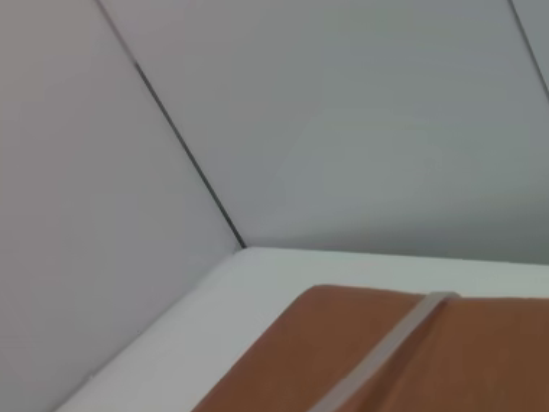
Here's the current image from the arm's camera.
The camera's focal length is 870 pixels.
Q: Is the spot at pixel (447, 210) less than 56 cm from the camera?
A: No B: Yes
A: A
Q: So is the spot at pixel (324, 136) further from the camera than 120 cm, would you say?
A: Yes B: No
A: B
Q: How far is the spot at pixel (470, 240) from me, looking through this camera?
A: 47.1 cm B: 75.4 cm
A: B
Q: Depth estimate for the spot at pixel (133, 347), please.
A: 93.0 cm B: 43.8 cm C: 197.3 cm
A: A
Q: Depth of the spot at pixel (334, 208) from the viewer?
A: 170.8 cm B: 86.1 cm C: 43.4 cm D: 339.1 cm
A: B
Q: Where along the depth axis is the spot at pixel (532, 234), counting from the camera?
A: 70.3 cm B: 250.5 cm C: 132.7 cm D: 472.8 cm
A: A
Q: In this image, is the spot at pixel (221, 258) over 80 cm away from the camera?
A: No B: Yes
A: B
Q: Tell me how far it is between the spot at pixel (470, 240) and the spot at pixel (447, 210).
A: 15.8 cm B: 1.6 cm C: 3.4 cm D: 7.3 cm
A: C
